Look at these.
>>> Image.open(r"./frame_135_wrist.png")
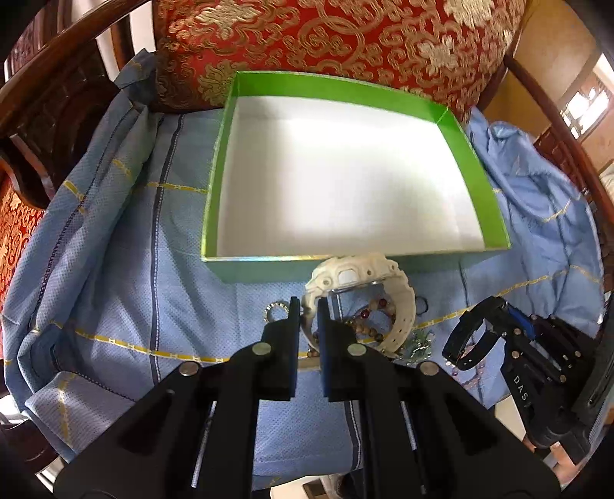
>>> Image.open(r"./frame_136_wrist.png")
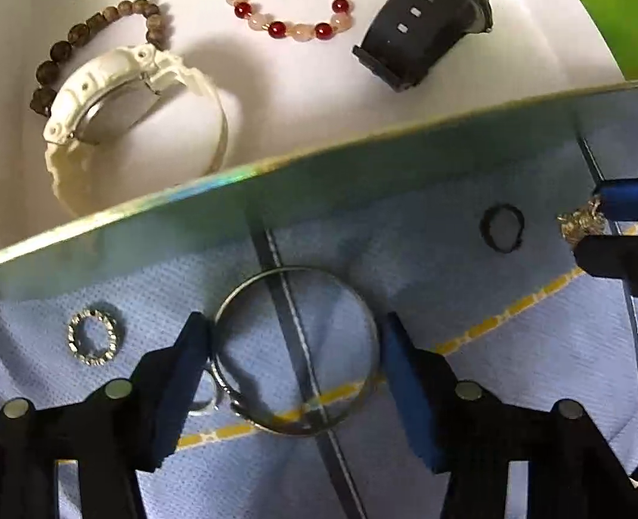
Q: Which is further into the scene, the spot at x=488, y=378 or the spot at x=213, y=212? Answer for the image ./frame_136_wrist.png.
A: The spot at x=488, y=378.
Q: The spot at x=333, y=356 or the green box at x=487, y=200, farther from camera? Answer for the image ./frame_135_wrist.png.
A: The green box at x=487, y=200.
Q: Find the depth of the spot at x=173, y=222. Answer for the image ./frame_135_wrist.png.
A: ~19.6 centimeters.
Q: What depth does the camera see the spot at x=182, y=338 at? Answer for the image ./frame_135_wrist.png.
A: ~16.2 centimeters.
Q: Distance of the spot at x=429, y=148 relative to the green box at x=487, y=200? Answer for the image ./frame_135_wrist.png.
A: ~12.4 centimeters.
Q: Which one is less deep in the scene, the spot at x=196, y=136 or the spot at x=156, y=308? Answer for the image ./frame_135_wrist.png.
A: The spot at x=156, y=308.
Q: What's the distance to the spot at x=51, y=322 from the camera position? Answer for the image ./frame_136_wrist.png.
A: ~10.1 centimeters.
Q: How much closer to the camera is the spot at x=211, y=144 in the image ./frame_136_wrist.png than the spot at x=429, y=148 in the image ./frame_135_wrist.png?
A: 17.2 centimeters.
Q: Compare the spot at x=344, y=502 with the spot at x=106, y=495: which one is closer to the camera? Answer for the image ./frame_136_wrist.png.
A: The spot at x=106, y=495.
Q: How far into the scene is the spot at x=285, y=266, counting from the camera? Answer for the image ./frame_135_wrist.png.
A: ~15.7 centimeters.
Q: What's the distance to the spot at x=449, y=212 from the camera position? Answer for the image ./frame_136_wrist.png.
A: ~11.6 centimeters.
